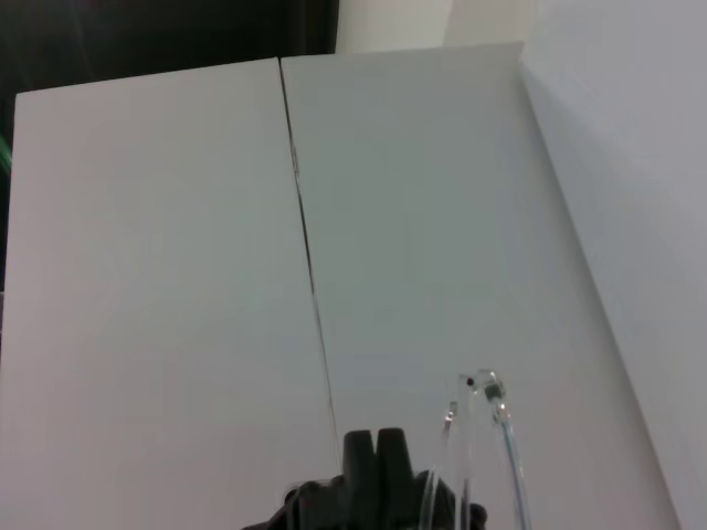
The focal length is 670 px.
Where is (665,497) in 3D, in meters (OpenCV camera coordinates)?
(0.351, 0.266, 0.779)

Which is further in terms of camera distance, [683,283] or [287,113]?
[287,113]

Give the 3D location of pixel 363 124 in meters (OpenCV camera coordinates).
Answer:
(0.004, -0.196, 0.918)

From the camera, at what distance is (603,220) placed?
0.794 metres

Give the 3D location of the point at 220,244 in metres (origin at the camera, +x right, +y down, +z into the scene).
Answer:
(-0.177, -0.029, 0.845)

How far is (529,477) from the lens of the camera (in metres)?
0.780

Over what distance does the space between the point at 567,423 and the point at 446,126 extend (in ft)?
1.375

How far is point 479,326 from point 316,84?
1.335 feet

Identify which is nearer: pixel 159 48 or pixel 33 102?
pixel 33 102

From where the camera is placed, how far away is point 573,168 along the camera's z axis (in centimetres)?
84.4

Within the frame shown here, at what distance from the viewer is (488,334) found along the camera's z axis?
2.733ft

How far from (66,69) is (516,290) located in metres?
2.751

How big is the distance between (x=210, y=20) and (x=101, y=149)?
2.190 meters

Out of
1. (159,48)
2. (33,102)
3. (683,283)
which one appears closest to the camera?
(683,283)

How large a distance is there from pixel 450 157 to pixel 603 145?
207 millimetres

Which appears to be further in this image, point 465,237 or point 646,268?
point 465,237

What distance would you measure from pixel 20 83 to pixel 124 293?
8.652 ft

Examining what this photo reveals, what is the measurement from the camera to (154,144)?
0.895m

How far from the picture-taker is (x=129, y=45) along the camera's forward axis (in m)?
2.929

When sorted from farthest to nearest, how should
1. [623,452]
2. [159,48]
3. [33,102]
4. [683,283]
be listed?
1. [159,48]
2. [33,102]
3. [623,452]
4. [683,283]

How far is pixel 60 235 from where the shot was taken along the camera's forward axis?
33.23 inches

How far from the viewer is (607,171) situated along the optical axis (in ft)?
2.535

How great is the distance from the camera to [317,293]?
0.831 m
